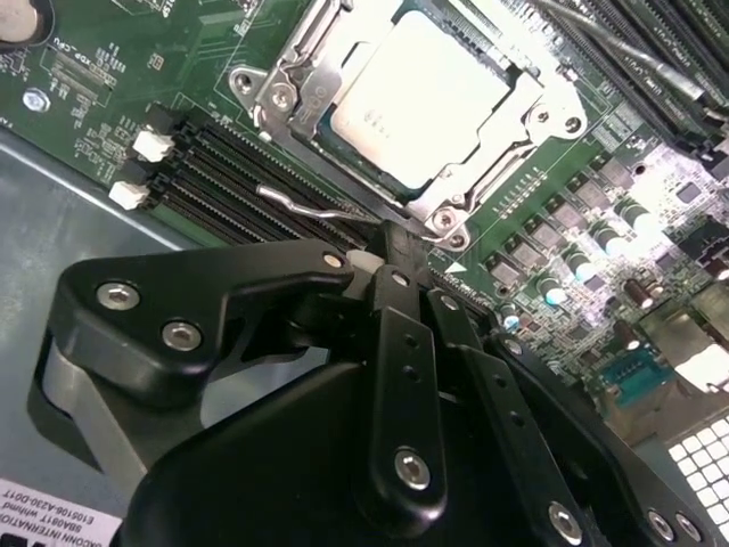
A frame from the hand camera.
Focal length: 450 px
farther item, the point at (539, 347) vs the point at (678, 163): point at (539, 347)
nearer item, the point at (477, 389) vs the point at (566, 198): point at (477, 389)
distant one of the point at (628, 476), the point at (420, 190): point at (420, 190)
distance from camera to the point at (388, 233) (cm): 14
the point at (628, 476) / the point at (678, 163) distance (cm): 13
